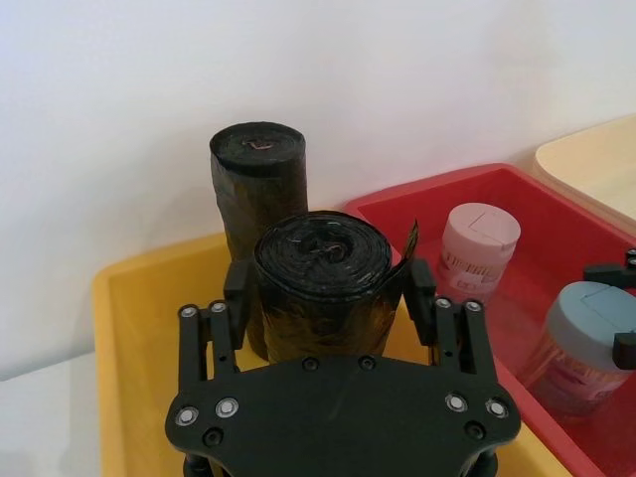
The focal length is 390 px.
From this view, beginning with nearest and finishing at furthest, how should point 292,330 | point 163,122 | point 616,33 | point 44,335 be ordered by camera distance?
point 292,330 < point 163,122 < point 44,335 < point 616,33

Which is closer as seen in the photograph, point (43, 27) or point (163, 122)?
point (43, 27)

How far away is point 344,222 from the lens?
0.541 ft

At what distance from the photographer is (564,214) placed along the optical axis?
336mm

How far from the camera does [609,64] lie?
407mm

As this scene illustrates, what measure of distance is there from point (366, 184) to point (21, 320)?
263mm

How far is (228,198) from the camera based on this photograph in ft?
0.65

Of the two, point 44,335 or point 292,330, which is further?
point 44,335

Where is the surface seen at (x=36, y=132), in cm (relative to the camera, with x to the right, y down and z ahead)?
(-14.1, -5.4, 19.4)

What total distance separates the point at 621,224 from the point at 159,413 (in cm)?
37.0

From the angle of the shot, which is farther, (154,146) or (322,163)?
(322,163)

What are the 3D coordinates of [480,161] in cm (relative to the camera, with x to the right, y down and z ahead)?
(16.0, -7.7, 38.1)

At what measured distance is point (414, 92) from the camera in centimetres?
29.4

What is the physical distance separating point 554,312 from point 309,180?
183 mm

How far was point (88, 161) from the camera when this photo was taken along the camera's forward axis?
0.705 feet

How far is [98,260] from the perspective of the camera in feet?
0.84

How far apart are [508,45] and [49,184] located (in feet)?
1.14

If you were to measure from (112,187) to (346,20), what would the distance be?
0.569 feet

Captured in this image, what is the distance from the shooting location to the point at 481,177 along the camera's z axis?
0.38 m

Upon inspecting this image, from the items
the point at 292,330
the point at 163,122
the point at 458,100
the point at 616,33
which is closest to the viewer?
the point at 292,330

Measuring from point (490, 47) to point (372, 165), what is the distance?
0.443ft

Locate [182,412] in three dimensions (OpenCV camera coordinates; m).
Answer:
(-0.036, 0.046, 0.104)

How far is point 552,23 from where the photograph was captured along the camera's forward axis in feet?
1.09
